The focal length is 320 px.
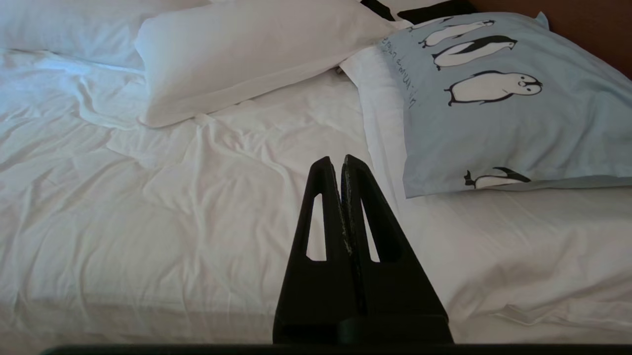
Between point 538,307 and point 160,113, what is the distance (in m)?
0.789

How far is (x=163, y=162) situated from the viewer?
2.162 ft

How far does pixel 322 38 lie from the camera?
890 millimetres

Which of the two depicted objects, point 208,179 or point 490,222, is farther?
point 208,179

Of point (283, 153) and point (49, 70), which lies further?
point (49, 70)

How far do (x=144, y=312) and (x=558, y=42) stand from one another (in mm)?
730

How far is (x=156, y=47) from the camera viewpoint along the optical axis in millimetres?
838

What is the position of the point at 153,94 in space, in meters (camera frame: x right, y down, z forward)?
(-0.381, -0.197, 0.745)

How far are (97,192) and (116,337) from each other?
264mm

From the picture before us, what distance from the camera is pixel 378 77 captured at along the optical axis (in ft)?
2.589

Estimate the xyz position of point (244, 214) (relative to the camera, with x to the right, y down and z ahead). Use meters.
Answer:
(-0.125, 0.061, 0.552)

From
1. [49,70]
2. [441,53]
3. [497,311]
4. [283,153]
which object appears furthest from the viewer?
[49,70]

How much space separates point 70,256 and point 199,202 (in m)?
0.204

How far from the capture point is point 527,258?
0.385 metres

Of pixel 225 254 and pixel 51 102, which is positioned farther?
pixel 51 102

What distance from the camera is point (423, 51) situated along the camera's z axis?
0.609 metres

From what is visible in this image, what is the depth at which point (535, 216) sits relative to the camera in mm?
422

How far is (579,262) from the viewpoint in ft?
1.267

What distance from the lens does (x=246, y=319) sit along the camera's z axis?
0.461 meters

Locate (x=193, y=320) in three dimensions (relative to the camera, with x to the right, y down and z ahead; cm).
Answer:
(-18.0, 20.8, 46.6)

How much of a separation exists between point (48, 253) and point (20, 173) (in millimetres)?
243

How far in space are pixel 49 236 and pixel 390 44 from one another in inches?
30.89

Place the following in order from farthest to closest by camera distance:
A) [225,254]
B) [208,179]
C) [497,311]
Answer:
[208,179] > [225,254] > [497,311]
